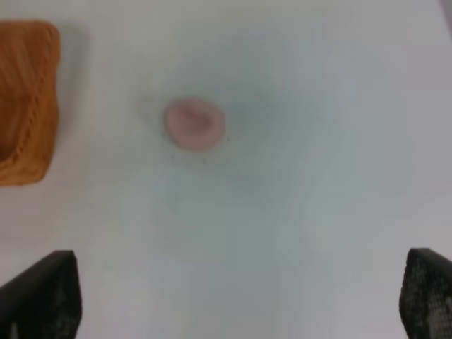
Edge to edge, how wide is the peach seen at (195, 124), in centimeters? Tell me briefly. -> Width-wise, the peach seen at (195, 124) comes in at 6.7 centimeters.
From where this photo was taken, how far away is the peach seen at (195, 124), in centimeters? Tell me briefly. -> Seen from the camera, the peach seen at (195, 124) lies at a depth of 46.7 centimeters.
